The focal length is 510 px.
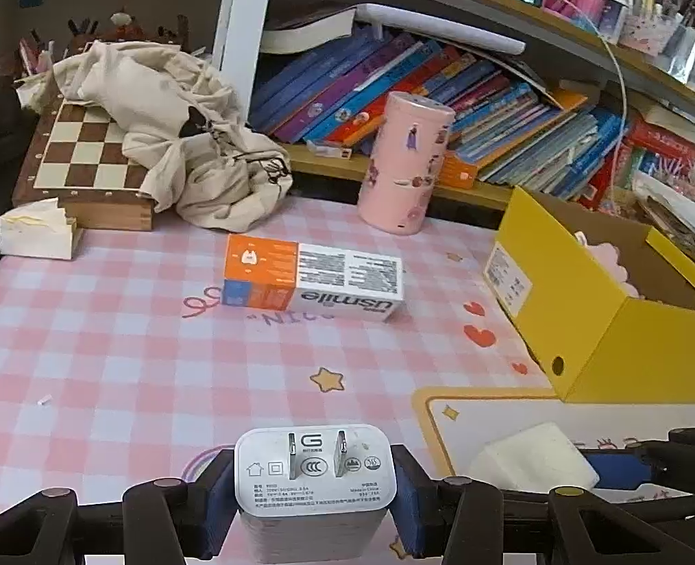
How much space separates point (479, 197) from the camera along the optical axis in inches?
29.13

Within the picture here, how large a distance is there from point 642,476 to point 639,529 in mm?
150

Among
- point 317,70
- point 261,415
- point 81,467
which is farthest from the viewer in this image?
point 317,70

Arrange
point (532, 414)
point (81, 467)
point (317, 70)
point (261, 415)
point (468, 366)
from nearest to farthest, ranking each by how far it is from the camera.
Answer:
point (81, 467), point (261, 415), point (532, 414), point (468, 366), point (317, 70)

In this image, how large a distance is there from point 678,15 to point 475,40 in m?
0.364

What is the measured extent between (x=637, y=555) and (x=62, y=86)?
2.075 ft

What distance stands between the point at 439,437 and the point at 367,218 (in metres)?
0.343

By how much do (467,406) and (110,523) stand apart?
348mm

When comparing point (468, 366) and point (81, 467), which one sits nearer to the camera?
point (81, 467)

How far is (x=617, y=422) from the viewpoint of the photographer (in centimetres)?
42.9

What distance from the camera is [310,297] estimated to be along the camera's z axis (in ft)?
1.368

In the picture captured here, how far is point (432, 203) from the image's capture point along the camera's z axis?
743mm

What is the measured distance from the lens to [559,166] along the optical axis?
0.816 metres

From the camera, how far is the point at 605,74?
85.5 cm

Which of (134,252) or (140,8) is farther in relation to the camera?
(140,8)

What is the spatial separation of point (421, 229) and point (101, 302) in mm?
421

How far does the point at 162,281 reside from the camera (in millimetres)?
440

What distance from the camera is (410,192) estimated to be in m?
0.610

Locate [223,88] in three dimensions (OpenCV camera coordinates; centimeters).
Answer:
(-13.8, -22.5, 54.7)

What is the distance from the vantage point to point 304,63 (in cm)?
66.0

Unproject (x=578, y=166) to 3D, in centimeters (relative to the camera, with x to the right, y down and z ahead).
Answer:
(40.6, -21.2, 82.6)

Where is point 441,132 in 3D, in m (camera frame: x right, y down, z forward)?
(0.111, -0.177, 0.578)

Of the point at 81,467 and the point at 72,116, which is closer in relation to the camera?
the point at 81,467
